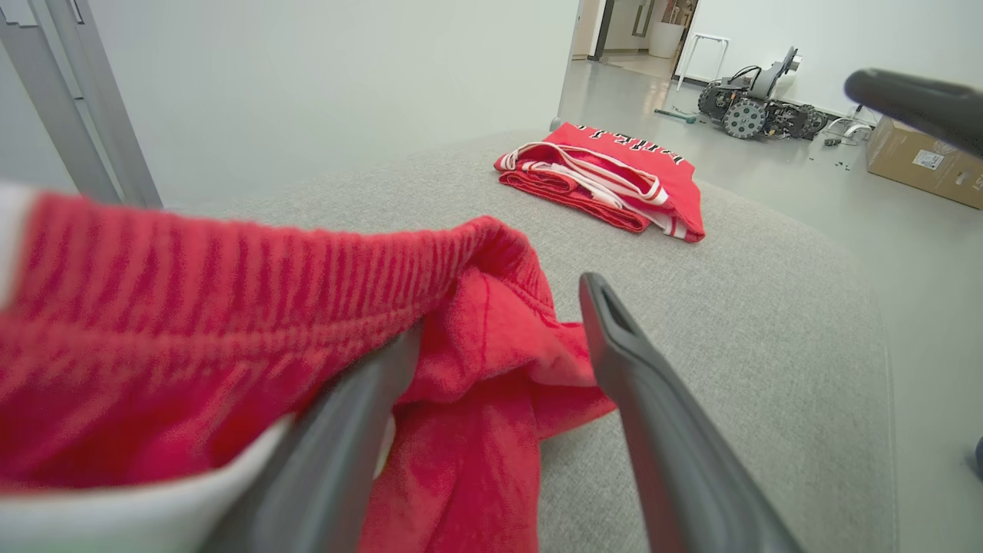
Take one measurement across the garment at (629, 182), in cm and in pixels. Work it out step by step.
True size: about 17.0 cm
Edges: (527, 143), (700, 209)
Size in the image = sqrt((700 - 527)^2 + (209 - 143)^2) = 185 px
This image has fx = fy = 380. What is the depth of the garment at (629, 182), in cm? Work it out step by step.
Distance = focal length * true size / size in the image = 380 * 17.0 / 185 = 34.9 cm
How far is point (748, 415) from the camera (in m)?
0.193
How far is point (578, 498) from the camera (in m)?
0.146
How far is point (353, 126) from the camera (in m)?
0.656
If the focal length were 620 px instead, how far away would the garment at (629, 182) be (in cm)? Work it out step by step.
Distance = focal length * true size / size in the image = 620 * 17.0 / 185 = 57.0 cm
